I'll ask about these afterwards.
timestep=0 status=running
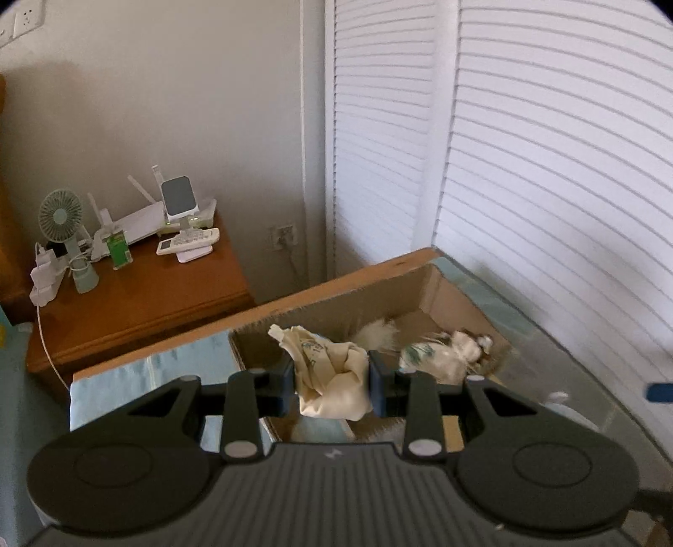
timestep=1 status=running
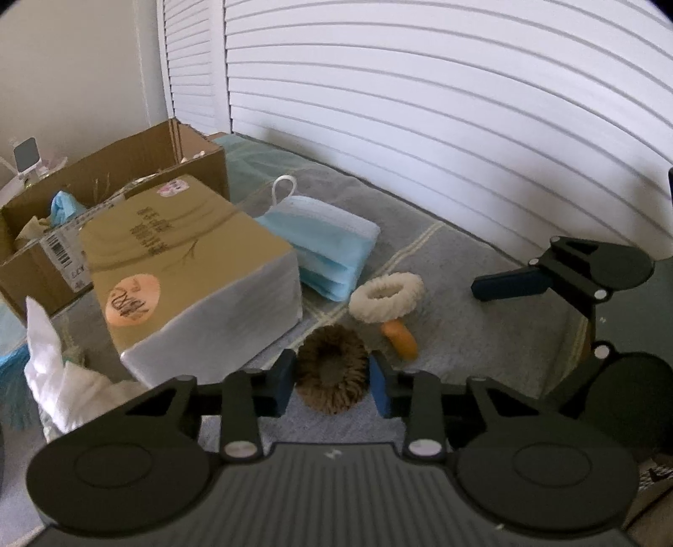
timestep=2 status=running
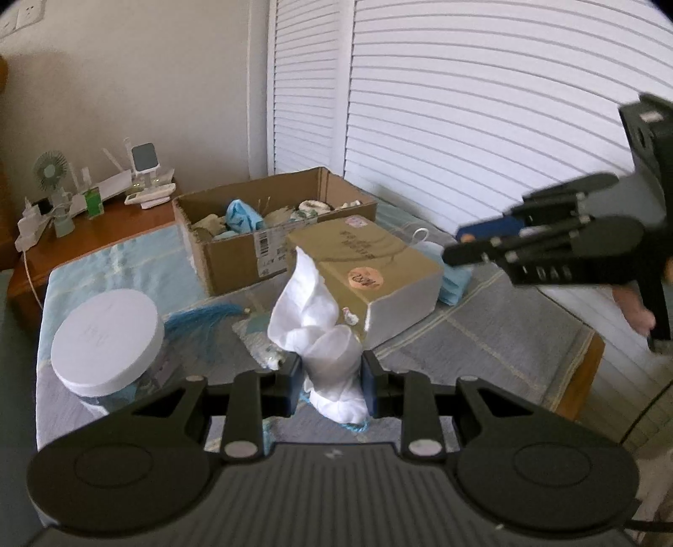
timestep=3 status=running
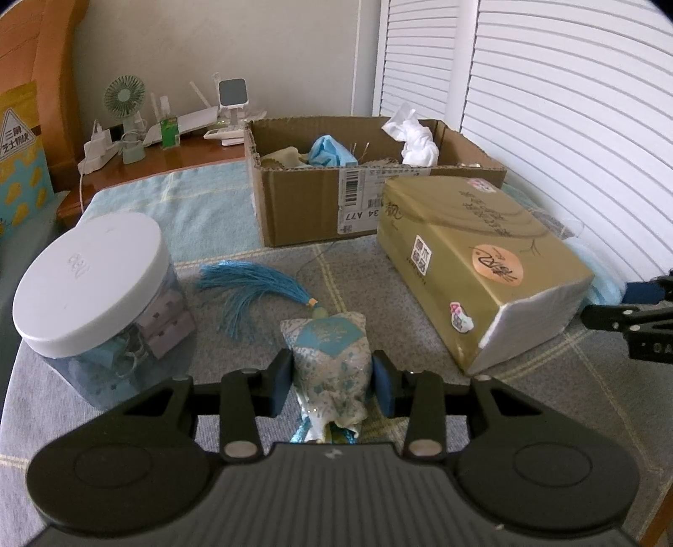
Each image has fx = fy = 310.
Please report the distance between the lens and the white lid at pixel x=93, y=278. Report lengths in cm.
11.4 cm

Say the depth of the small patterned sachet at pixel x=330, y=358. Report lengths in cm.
13.0 cm

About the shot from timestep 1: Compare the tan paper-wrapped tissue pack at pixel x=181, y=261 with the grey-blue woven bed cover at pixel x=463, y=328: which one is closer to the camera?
the tan paper-wrapped tissue pack

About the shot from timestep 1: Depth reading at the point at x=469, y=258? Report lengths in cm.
23.6 cm

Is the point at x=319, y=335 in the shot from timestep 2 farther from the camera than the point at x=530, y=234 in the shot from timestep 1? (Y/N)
N

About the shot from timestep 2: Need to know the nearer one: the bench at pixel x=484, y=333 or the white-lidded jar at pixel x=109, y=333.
the white-lidded jar

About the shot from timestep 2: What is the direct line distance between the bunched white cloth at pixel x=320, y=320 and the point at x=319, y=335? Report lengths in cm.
0.8 cm

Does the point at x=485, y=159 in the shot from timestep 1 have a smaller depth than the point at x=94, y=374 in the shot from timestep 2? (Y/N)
N

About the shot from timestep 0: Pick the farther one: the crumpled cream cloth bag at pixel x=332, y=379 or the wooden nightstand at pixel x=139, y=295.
the wooden nightstand

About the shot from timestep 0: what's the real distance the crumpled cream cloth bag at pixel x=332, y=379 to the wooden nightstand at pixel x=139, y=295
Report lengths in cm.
50.0 cm

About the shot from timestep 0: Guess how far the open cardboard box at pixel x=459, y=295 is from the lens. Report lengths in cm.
31.0 cm

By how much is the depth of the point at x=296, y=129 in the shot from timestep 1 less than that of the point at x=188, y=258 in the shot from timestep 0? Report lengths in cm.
19.6 cm

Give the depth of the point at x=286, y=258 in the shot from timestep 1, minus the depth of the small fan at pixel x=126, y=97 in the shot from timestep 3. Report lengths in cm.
-33.8 cm

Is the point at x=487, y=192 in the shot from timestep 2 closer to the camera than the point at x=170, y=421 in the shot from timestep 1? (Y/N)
N

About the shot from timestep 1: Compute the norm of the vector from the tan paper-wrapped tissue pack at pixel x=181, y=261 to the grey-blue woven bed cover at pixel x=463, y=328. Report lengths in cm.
16.6 cm

